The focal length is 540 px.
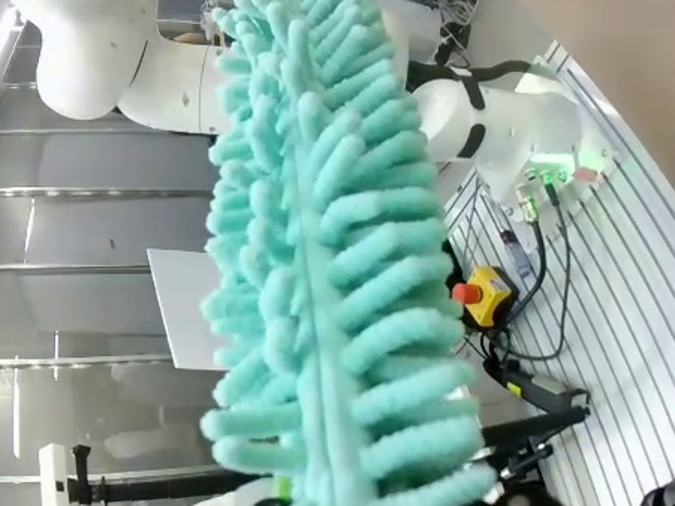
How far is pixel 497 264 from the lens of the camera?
911 millimetres

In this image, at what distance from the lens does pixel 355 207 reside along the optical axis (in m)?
0.13

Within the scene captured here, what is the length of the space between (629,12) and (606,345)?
45.2 cm

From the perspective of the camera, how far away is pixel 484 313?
879 mm

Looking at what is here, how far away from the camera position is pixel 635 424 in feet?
2.11

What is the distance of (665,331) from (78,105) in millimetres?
748

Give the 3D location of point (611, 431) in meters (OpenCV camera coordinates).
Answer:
(0.398, 0.255, 0.679)

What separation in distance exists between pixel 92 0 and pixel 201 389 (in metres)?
2.62

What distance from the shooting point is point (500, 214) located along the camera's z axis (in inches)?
35.70

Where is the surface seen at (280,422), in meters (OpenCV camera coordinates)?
(-0.013, 0.037, 0.114)

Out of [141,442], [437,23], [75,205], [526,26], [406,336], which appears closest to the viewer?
[406,336]

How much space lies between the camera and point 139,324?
9.697 feet

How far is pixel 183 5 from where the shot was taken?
4414 mm

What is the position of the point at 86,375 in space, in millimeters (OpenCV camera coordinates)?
(-1343, 639, 2605)

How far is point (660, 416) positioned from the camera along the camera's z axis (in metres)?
0.60

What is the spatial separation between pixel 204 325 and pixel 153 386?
2.17m

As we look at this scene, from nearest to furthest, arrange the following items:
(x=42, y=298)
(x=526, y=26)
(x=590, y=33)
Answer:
(x=590, y=33) < (x=526, y=26) < (x=42, y=298)

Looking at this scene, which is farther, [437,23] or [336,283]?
[437,23]

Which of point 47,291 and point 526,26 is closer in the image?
point 526,26

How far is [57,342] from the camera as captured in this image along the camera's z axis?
2673 millimetres

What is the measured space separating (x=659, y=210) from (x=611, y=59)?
8.53 inches

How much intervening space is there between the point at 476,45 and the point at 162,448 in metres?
2.41

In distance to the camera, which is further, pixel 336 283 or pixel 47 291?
pixel 47 291
